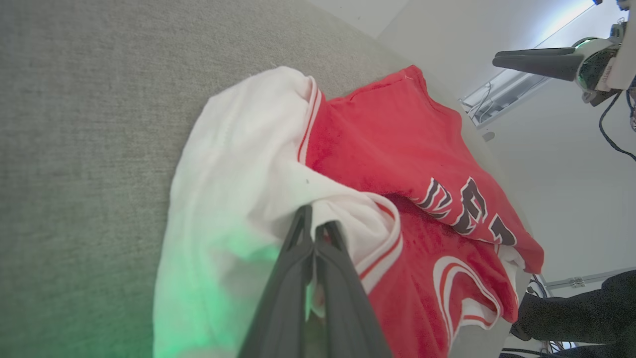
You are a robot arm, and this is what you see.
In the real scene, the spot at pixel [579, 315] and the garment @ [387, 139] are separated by 95 centimeters, point to point.
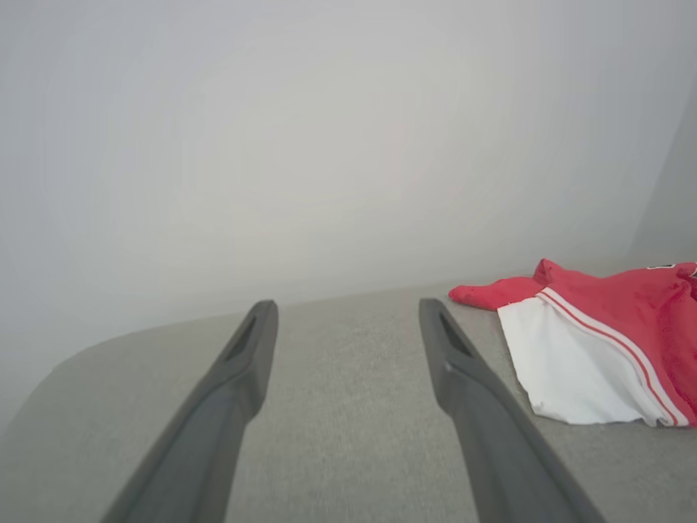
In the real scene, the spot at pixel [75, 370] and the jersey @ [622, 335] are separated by 54 centimeters, point to point.
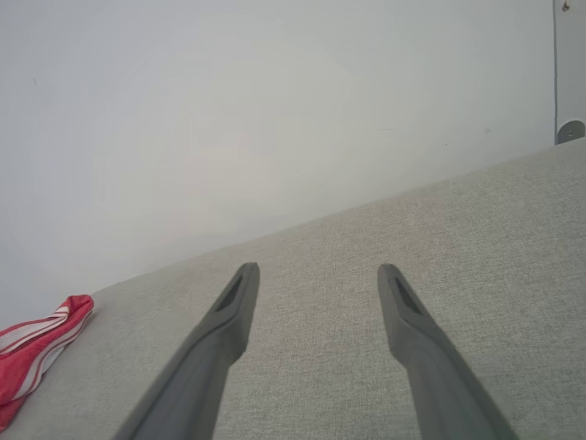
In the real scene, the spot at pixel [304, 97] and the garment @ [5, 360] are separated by 51 centimeters, point to point.
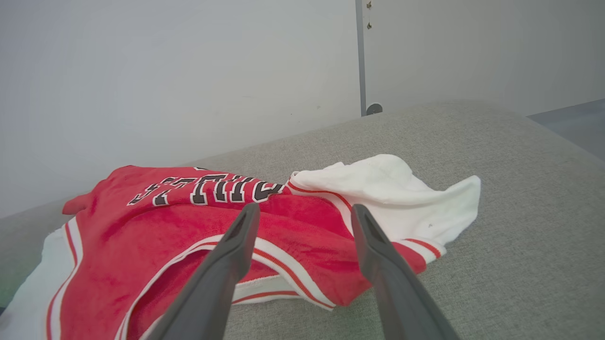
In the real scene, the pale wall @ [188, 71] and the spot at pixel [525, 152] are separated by 51 centimeters, point to point.
